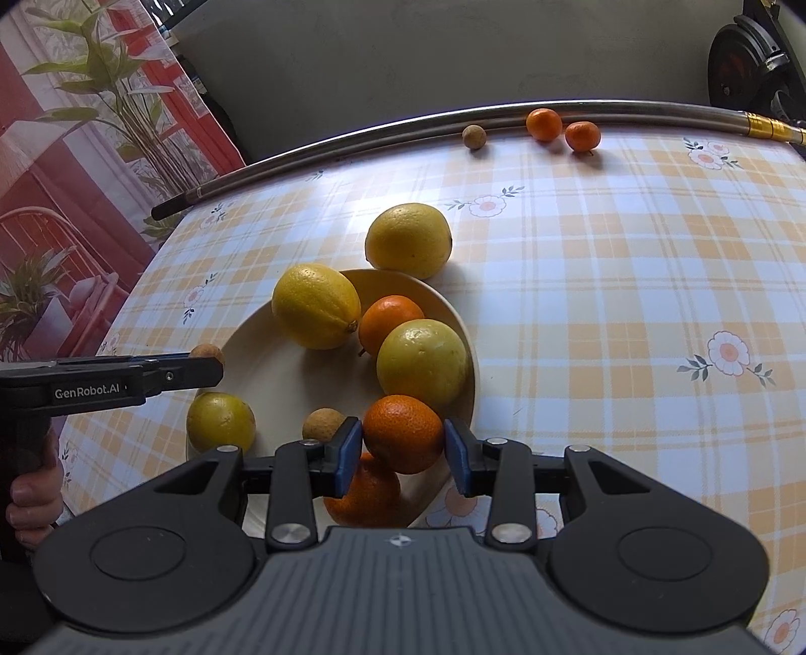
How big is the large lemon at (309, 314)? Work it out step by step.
Real size ≈ 5.2 cm
Endpoints: (292, 339), (341, 273)
Size in the image = sqrt((341 - 292)^2 + (339 - 273)^2) = 82 px
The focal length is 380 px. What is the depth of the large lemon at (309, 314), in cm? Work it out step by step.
Distance from the camera = focal length * real size / size in the image = 380 * 5.2 / 82 = 24.1 cm
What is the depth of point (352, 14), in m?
0.98
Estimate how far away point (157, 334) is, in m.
0.37
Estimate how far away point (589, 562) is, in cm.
4.6
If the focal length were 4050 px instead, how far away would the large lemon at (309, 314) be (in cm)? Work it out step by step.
Distance from the camera = focal length * real size / size in the image = 4050 * 5.2 / 82 = 256.8 cm
